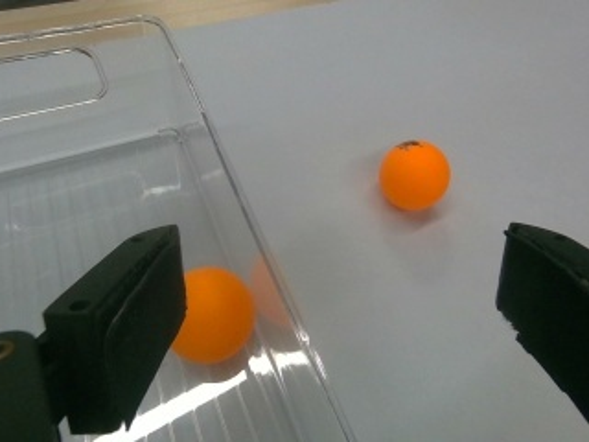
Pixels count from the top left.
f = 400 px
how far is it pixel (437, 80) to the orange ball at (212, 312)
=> around 258 mm
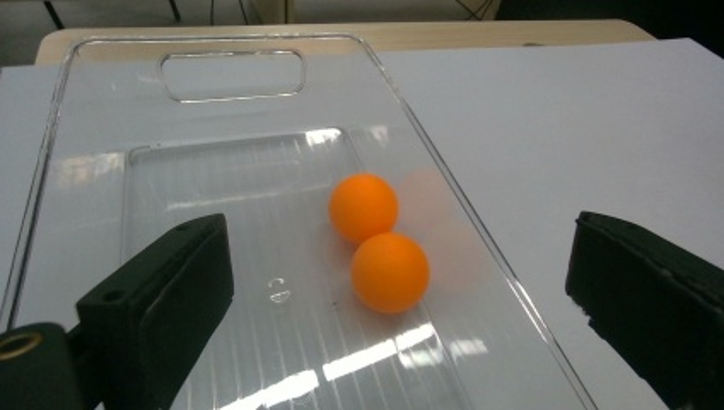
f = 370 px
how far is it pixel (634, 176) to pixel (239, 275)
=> around 329 mm
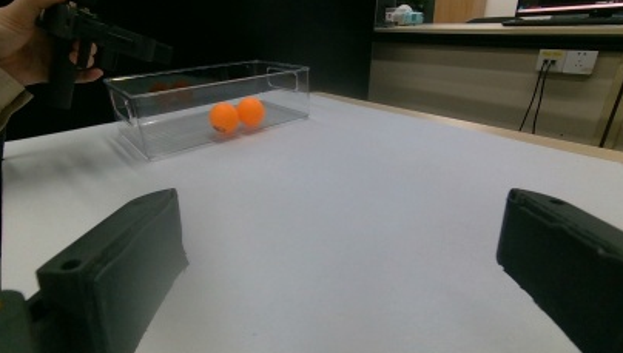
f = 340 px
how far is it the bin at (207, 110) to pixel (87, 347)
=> around 385 mm
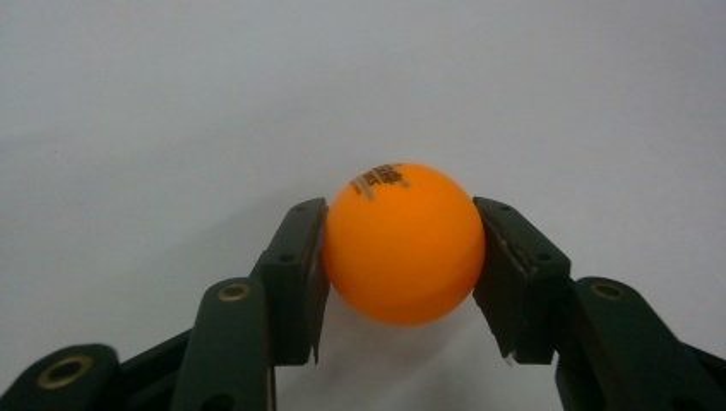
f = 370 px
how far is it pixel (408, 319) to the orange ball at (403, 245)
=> around 17 mm
